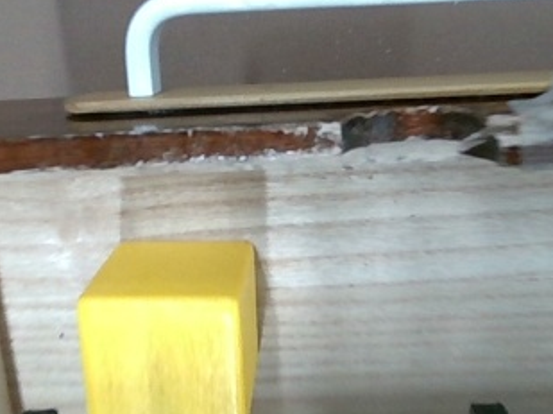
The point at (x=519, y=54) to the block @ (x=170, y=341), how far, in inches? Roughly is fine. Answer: 9
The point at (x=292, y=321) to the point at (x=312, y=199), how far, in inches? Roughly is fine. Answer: 2
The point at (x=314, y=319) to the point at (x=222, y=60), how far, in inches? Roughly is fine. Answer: 5
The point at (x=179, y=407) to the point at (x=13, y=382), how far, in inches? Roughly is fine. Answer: 4
